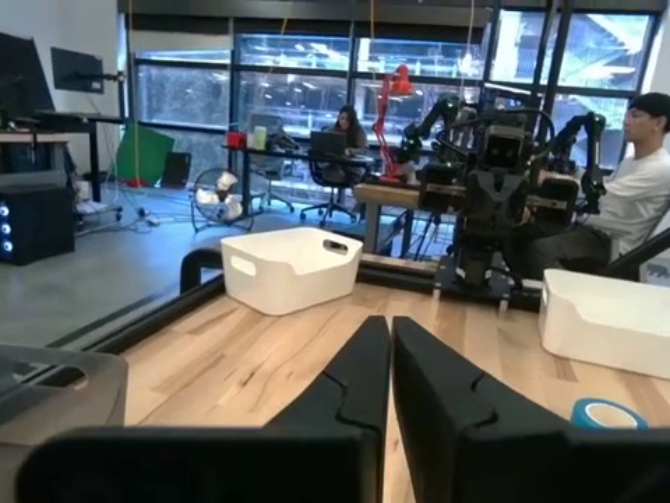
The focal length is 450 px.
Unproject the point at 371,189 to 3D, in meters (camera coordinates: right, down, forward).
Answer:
(0.176, -0.293, 2.138)

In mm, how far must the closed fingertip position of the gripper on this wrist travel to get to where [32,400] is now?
353

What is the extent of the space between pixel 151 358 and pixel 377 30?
4.56 metres

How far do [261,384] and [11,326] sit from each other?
2401 mm

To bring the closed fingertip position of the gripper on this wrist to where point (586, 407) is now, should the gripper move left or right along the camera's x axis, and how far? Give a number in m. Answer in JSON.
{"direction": "right", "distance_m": 0.226}

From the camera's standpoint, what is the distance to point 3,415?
0.35m

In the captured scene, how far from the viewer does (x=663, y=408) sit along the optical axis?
469mm

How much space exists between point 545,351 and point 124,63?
18.799 ft

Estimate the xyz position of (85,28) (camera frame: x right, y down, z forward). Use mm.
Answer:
(-2563, -2293, 4715)

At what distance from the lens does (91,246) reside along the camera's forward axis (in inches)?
142.81

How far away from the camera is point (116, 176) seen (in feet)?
16.35

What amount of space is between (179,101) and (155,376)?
210.87 inches

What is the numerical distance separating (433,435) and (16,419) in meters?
0.39

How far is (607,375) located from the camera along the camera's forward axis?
1.746 ft

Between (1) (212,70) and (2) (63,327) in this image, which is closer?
(2) (63,327)

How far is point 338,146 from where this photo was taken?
417.8 cm

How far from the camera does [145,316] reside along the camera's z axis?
0.55 m

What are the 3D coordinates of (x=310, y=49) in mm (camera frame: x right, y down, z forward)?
(-247, -2063, 4640)

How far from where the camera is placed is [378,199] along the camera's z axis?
2.12 meters

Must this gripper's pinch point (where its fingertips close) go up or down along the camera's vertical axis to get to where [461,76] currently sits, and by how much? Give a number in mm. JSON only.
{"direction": "up", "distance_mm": 1673}

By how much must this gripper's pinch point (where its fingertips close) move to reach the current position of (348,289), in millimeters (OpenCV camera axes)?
(8, 41, 613)

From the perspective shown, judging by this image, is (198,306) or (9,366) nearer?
(9,366)

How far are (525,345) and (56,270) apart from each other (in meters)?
3.25

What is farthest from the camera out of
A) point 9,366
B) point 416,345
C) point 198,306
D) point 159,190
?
point 159,190

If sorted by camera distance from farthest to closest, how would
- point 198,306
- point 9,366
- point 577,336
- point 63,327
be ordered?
point 63,327, point 198,306, point 577,336, point 9,366

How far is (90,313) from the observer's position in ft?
8.21

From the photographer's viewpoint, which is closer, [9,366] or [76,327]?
[9,366]
